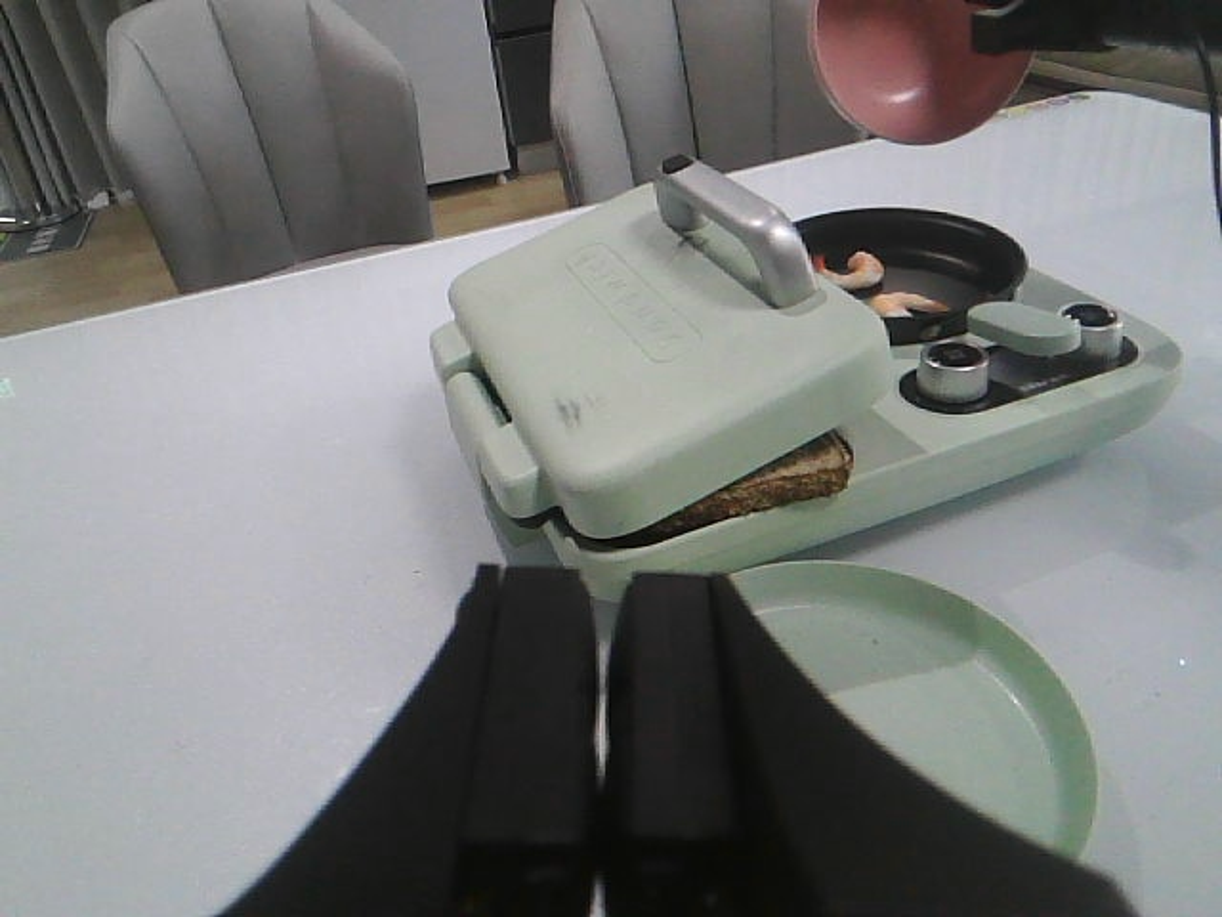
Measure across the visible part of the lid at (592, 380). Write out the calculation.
Real size ≈ 18.1 cm
Edge pixels: (469, 448), (808, 263)
Apparent size = √((808 - 469)² + (448 - 263)²) = 386 px
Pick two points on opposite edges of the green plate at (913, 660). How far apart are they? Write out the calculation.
Real size ≈ 15.3 cm
Edge pixels: (774, 566), (1095, 792)
Apparent size = √((1095 - 774)² + (792 - 566)²) = 393 px
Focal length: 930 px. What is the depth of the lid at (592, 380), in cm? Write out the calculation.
Depth = focal length · real size / apparent size = 930 · 18.1 / 386 = 43.6 cm
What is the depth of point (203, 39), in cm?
155.7
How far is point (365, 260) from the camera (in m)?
0.883
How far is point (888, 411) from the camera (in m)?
0.472
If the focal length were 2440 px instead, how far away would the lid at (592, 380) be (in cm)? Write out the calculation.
Depth = focal length · real size / apparent size = 2440 · 18.1 / 386 = 114.4 cm
